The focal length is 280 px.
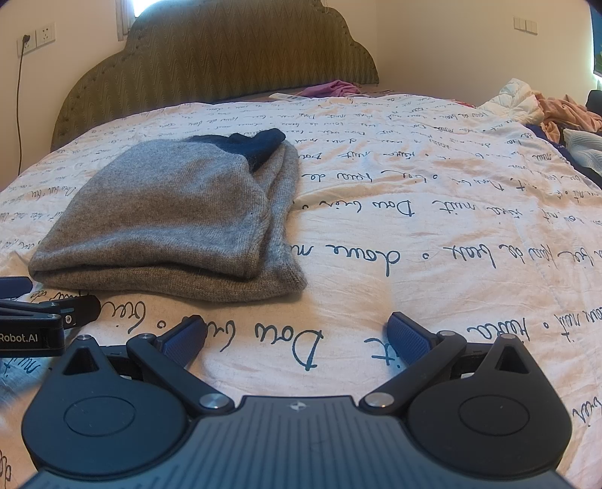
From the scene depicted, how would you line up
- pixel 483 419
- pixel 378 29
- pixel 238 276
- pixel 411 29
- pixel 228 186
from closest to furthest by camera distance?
1. pixel 483 419
2. pixel 238 276
3. pixel 228 186
4. pixel 411 29
5. pixel 378 29

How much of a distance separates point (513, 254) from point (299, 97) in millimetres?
930

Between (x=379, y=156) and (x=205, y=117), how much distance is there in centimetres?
46.0

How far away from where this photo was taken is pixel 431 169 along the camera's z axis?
0.286 meters

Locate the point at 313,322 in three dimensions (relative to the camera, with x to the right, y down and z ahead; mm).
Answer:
(7, 35, 139)

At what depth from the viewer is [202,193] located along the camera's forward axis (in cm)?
19.5

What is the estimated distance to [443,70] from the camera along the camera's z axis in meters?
1.407

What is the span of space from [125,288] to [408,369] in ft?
0.523

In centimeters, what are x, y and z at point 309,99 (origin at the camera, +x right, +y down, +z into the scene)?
(2.6, -40.9, 66.9)

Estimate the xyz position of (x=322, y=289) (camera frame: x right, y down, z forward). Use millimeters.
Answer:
(13, 20, 155)

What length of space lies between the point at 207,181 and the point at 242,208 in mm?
48

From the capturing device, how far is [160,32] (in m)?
0.754

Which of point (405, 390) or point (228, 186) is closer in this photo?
point (405, 390)

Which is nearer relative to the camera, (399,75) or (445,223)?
(445,223)

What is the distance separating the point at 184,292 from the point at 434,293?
14.3cm

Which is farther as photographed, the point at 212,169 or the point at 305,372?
the point at 212,169

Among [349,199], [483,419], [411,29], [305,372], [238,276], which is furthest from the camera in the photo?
[411,29]

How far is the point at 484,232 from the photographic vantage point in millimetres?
187

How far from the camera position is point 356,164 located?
0.297m

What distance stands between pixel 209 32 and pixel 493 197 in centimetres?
126.2

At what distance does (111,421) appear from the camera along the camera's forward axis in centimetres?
4.2

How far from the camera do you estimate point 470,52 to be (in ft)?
3.952

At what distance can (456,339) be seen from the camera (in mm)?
81
